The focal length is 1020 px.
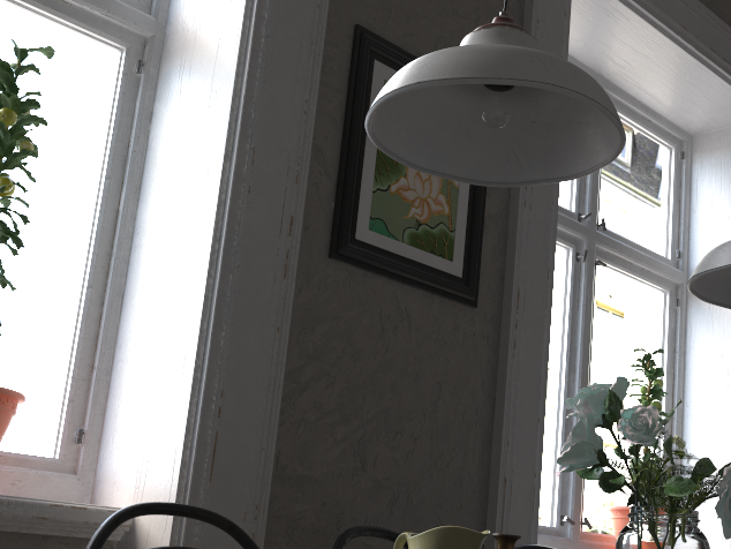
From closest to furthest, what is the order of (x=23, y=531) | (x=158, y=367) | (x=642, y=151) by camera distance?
(x=23, y=531) → (x=158, y=367) → (x=642, y=151)

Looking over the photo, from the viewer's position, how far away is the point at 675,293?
13.9 ft

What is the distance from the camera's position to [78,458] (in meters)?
2.40

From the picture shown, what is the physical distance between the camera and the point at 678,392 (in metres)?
4.10

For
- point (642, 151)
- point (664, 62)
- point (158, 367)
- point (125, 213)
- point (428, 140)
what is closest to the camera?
point (428, 140)

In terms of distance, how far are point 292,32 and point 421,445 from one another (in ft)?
3.48

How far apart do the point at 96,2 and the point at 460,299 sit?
46.1 inches

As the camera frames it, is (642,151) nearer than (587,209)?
No

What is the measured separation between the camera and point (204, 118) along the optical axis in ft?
7.97

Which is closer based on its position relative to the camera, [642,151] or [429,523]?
[429,523]

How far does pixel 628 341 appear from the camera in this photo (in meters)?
10.1

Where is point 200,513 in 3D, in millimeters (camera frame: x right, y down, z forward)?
(-316, 458, 1959)

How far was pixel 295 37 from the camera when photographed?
8.10 feet

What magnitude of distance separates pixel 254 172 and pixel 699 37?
218 centimetres

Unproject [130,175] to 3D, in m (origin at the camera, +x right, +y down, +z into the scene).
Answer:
(-0.57, -0.24, 2.58)

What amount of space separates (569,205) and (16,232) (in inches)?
88.1

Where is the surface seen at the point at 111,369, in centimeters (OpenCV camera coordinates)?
(-60, 23, 247)

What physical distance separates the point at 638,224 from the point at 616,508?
732 cm

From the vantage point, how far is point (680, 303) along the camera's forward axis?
4.21 m

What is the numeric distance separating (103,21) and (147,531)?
1.26 metres

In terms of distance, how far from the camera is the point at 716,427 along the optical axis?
3962 mm

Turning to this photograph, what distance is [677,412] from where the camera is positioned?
4080 mm

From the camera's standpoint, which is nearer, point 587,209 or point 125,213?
point 125,213
